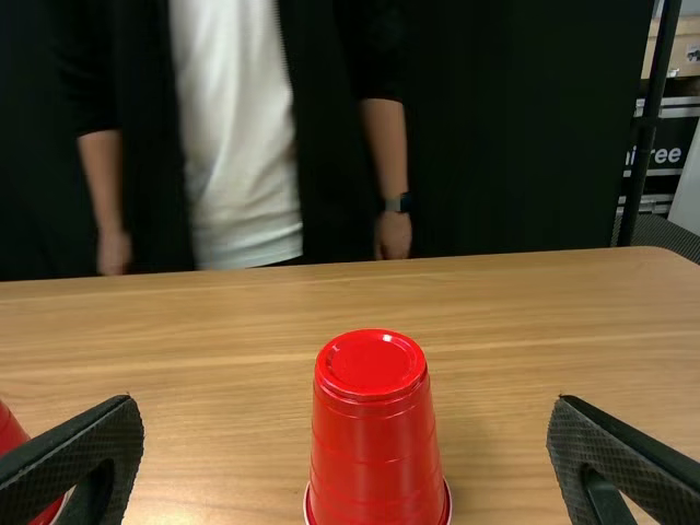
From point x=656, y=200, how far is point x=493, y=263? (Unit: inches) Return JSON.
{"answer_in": 80.8}
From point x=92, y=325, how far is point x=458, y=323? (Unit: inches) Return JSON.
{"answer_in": 17.5}
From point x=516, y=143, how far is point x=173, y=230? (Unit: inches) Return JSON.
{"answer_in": 24.1}
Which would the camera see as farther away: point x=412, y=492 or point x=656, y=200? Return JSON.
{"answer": "point x=656, y=200"}
